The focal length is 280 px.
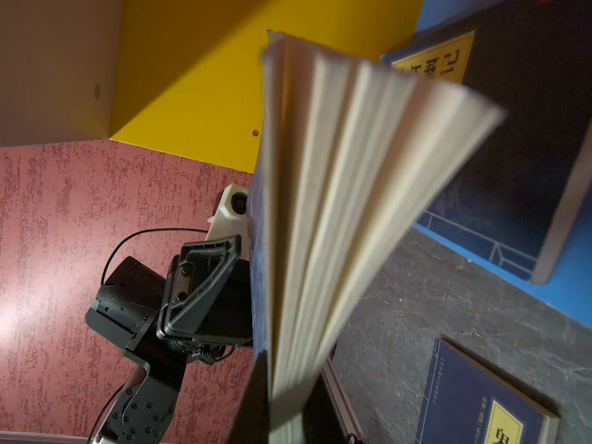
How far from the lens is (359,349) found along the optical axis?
54.7 centimetres

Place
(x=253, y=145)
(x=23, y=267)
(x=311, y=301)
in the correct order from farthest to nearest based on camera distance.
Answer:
1. (x=23, y=267)
2. (x=253, y=145)
3. (x=311, y=301)

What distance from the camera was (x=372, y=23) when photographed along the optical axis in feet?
0.857

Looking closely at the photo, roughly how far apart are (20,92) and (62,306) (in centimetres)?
58.5

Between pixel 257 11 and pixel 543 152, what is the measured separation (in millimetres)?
233

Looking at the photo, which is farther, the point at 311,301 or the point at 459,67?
the point at 459,67

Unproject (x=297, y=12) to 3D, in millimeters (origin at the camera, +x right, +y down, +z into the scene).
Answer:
(1, -178, 248)

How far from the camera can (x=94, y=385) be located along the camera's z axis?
610 mm

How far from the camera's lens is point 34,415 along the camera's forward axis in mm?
596

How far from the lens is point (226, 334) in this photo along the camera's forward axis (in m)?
0.233

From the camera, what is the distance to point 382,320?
0.493 metres

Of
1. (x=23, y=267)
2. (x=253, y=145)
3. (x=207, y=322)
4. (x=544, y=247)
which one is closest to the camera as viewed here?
(x=544, y=247)

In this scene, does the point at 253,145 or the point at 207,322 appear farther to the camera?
the point at 253,145

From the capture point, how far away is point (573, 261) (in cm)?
12.5

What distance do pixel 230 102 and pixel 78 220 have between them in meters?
0.465

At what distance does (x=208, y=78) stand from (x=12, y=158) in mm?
499

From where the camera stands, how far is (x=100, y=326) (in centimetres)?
28.4

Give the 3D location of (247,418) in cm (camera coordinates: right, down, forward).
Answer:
(-1.1, 4.2, 6.7)

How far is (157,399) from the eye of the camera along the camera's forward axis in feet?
0.916

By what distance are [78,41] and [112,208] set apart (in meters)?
0.437

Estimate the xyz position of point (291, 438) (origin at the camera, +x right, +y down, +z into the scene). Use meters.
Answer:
(-0.001, 0.052, 0.076)

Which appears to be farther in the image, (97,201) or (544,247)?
(97,201)

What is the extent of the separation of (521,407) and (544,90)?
249 millimetres
